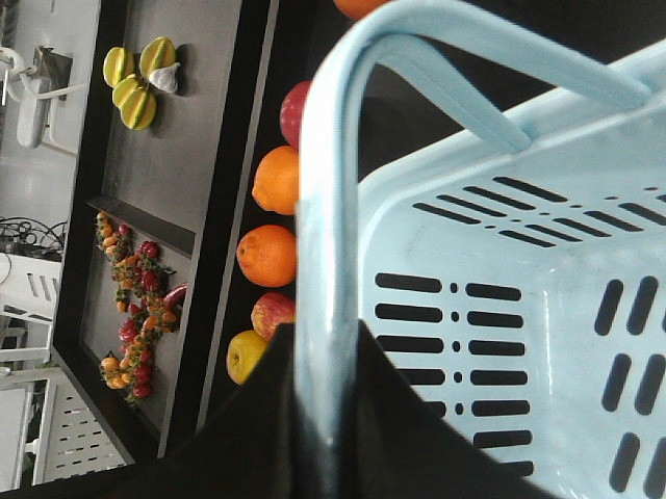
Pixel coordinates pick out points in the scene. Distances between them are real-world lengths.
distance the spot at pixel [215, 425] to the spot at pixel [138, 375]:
1.085 metres.
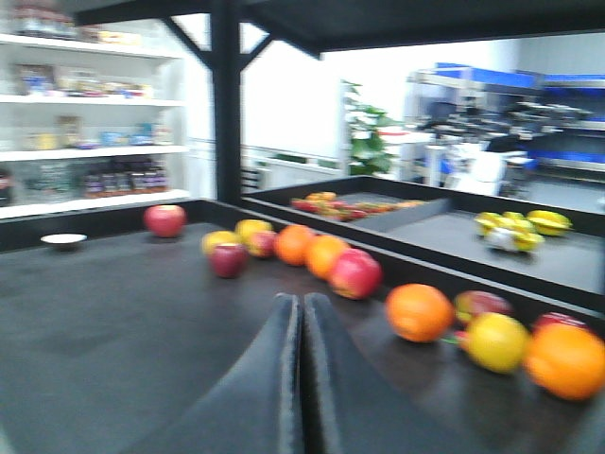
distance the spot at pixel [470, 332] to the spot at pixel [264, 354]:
0.659 metres.
